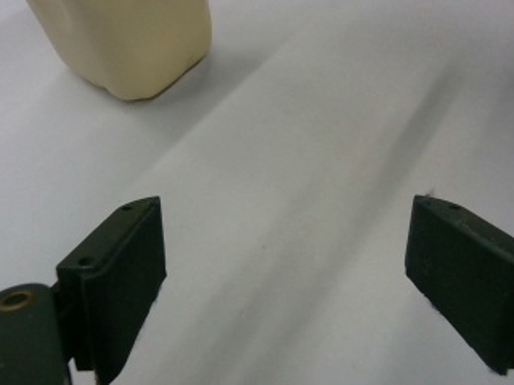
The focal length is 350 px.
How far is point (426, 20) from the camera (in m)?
0.28
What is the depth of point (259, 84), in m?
0.24
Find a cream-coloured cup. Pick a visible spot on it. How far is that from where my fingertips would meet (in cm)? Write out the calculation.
Where the fingertips would meet: pixel (288, 215), depth ~ 11.4 cm
Cream-coloured cup: pixel (129, 44), depth ~ 18.1 cm
Ahead = object depth - fingertip depth = 18.1 - 11.4 = 6.7 cm
Right of the fingertips ~ -7.7 cm
Down from the fingertips ~ -8.5 cm
Total distance = sqrt(ahead**2 + right**2 + down**2) = sqrt(6.7**2 + (-7.7)**2 + (-8.5)**2) = 13.3 cm
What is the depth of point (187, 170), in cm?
20.2
